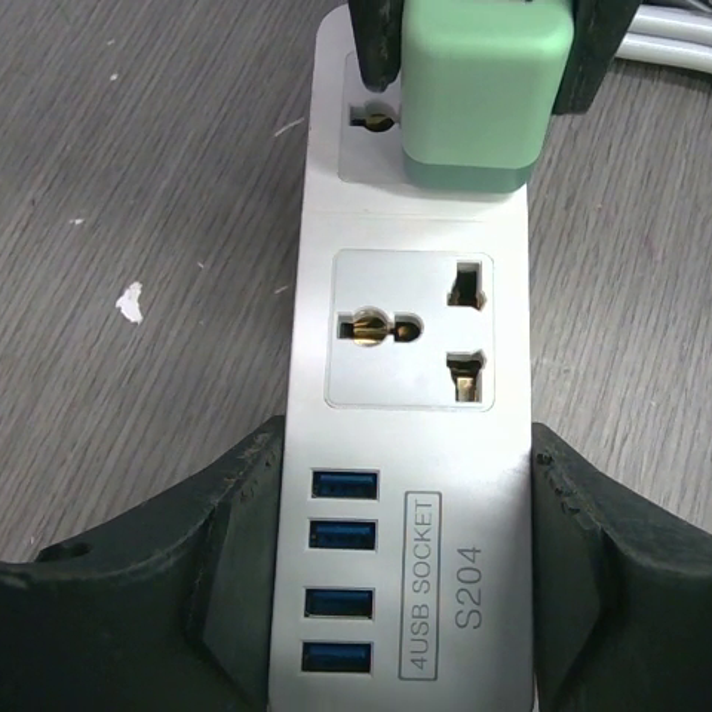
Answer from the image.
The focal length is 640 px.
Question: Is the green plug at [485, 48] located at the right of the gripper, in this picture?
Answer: Yes.

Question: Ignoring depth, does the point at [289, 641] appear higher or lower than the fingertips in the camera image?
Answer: Lower.

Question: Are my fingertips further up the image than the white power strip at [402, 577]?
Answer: Yes.

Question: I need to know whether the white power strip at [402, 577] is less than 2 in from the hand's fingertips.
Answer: Yes.

